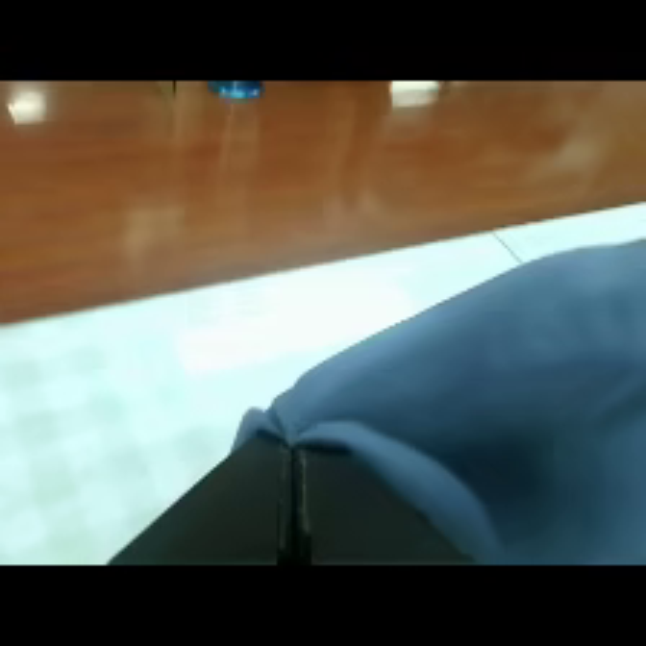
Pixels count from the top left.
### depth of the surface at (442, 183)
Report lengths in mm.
1208

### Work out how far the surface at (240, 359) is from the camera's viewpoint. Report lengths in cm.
86.3

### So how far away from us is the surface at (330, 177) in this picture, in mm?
1151

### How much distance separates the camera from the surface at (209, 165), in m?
1.109

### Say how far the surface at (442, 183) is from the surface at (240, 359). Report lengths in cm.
55.6

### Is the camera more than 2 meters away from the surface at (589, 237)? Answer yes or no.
no

